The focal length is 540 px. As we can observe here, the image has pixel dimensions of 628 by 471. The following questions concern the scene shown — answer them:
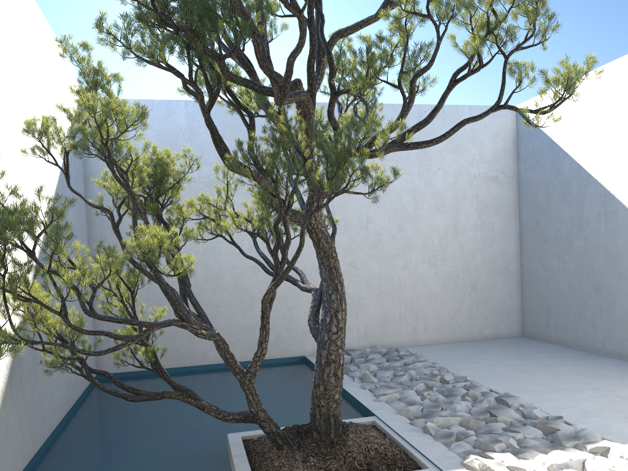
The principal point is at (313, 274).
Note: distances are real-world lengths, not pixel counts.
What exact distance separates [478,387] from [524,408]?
567mm

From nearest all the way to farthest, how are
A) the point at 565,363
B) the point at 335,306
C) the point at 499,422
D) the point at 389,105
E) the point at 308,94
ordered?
1. the point at 308,94
2. the point at 335,306
3. the point at 499,422
4. the point at 565,363
5. the point at 389,105

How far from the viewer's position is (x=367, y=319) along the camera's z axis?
6102mm

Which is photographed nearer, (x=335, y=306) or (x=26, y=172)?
(x=335, y=306)

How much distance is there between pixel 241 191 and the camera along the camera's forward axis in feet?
18.8

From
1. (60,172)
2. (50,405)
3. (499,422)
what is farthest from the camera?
(60,172)

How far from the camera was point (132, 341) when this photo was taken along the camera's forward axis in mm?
2247

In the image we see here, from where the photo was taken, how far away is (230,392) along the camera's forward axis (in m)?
4.68

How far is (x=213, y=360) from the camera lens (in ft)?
18.8

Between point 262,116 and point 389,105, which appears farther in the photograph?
point 389,105

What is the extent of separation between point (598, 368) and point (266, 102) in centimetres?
376

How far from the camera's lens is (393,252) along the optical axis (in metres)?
6.15

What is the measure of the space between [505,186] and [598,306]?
6.04 feet

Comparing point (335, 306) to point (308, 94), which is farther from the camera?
point (335, 306)

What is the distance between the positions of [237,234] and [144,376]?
1736mm

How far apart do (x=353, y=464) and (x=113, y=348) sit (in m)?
1.38

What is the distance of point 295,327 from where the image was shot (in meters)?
5.92

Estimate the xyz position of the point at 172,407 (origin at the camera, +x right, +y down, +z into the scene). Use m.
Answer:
(-1.12, 1.05, 4.30)

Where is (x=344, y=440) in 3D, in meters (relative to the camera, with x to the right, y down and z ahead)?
(0.17, 0.90, 2.95)

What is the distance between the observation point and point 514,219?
649 cm

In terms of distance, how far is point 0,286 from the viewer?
1.69 meters

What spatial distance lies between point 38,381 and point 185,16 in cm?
242

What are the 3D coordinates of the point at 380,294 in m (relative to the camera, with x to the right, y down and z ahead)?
(0.75, 0.22, 6.13)
